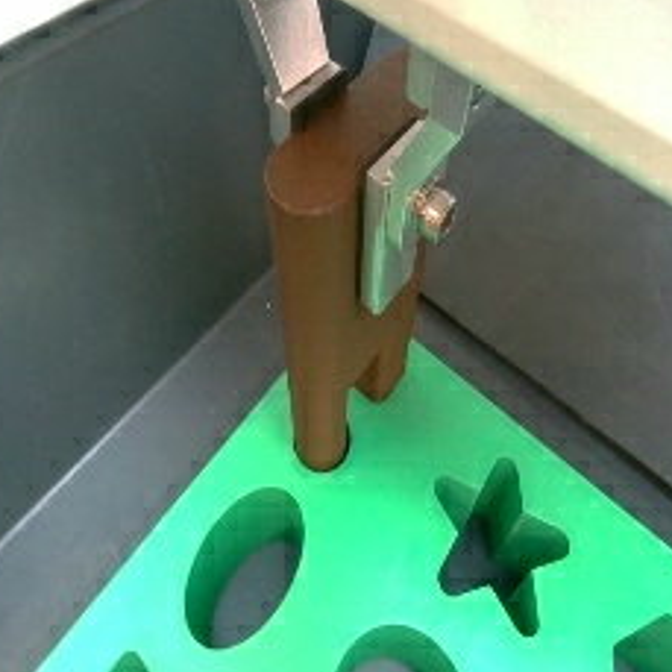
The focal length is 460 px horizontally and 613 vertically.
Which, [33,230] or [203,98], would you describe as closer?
[33,230]

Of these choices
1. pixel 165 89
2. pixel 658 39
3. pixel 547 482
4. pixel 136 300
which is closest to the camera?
pixel 658 39

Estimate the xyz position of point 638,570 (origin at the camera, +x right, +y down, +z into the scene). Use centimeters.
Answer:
(12.3, 7.2, 18.8)

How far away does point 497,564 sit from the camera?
23.2 cm

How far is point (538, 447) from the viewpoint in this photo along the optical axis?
0.214 meters

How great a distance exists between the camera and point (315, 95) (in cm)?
12.9

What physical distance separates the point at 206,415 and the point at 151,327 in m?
0.053

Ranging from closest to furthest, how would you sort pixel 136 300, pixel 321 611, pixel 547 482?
1. pixel 321 611
2. pixel 547 482
3. pixel 136 300

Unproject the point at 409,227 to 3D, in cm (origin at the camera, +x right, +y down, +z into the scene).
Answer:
(1.9, -2.2, 12.2)

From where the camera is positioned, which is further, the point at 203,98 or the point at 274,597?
the point at 203,98

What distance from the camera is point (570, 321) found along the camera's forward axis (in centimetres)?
27.3

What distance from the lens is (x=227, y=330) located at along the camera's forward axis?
31.1 cm

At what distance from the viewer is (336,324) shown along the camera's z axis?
0.464ft

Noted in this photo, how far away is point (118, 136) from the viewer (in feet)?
0.770

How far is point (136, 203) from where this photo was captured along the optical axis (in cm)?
25.2

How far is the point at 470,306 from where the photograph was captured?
30.1cm

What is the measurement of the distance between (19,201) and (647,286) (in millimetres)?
323

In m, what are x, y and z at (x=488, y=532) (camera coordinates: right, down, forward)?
(0.080, 0.077, 0.239)

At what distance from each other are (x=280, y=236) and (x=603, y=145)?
76 mm

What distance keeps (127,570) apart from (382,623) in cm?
10.5

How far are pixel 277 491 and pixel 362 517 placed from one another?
3.9 cm

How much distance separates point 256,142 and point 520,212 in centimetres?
17.1

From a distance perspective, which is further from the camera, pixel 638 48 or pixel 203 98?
pixel 203 98
